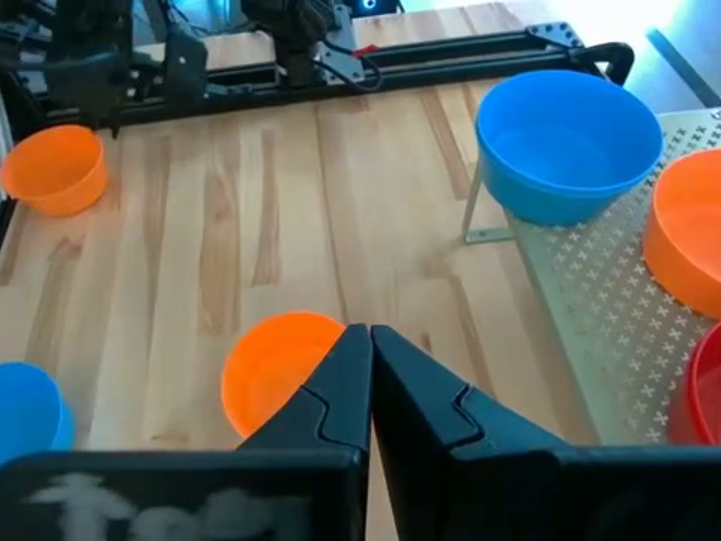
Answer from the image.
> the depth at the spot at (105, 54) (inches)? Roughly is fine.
15 in.
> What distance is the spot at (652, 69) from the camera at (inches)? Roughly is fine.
86 in.
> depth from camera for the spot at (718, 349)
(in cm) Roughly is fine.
27 cm.
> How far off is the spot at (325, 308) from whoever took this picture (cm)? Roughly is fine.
48 cm.
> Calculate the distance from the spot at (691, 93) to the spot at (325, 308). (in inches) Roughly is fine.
89 in.
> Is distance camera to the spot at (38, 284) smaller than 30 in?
Yes.
